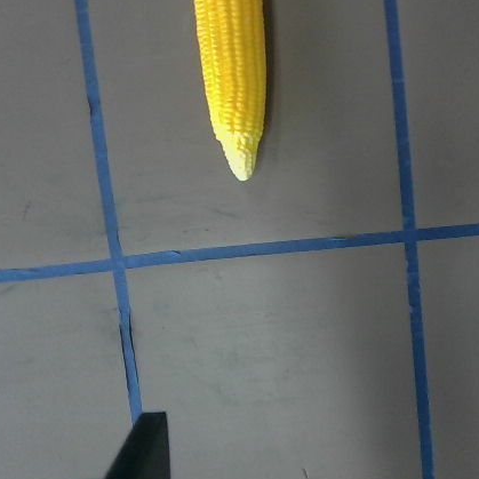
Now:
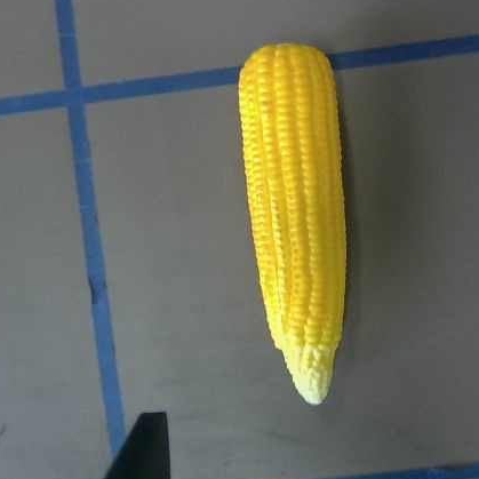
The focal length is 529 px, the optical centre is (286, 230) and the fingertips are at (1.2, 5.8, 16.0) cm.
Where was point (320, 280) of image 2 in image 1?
[244, 85]
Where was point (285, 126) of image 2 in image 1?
out of view
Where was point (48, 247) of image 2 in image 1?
[58, 74]
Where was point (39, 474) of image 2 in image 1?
[54, 237]
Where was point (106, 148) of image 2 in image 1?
[100, 1]
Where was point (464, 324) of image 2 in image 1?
[354, 134]
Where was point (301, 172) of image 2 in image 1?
[230, 6]
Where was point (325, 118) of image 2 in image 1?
out of view
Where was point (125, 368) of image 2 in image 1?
[114, 162]
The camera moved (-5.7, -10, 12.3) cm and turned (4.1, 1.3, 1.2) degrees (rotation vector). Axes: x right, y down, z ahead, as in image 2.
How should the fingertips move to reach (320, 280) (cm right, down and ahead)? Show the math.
In image 1: (244, 85)
Lens distortion: small
Without the rotation = (244, 85) rotated by (-4.1, -1.3, -1.2) degrees = (230, 126)
Parallax in y = 126 - 280 = -154 px
Pixels from centre = 126 - 230 = -104 px
Depth = (focal length * move down - pixels from centre * move ahead) / parallax = (529 * (-10) - (-104) * 12.3) / (-154) = (-5290 - (-1279.2)) / (-154) = -4010.8 / (-154) = 26.0 cm
Right of the camera = (x - centre x) * depth / focal length = (320 - 286) * 26.0 / 529 = 1.7 cm
Down from the camera = (y - centre y) * depth / focal length = (280 - 230) * 26.0 / 529 = 2.5 cm
Offset = (right, down, depth) - fingertips = (1.7, 2.5, 26.0) - (1.2, 5.8, 16.0) = (0.5, -3.3, 10.0) cm
Would closing now pinch that exact spot? no
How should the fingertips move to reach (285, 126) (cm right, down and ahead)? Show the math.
In image 1: out of view, so can't triangulate
Depth ≈ 25.5 cm
Right of the camera = (x - centre x) * depth / focal length = (285 - 286) * 25.5 / 529 = 0.0 cm
Down from the camera = (y - centre y) * depth / focal length = (126 - 230) * 25.5 / 529 = -5.0 cm
Offset = (right, down, depth) - fingertips = (0.0, -5.0, 25.5) - (1.2, 5.8, 16.0) = (-1.2, -10.8, 9.5) cm
Would closing now pinch that exact spot? no
